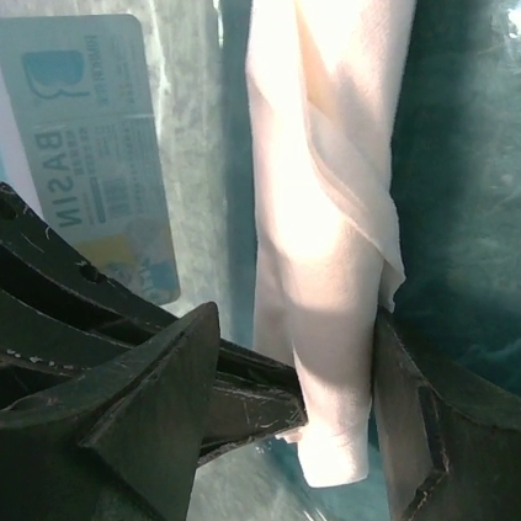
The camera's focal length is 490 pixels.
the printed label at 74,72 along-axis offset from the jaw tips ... 7 centimetres
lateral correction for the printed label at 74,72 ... left: 8 centimetres
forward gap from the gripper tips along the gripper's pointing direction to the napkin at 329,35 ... 2 centimetres
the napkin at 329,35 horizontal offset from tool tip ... right: 1 centimetre
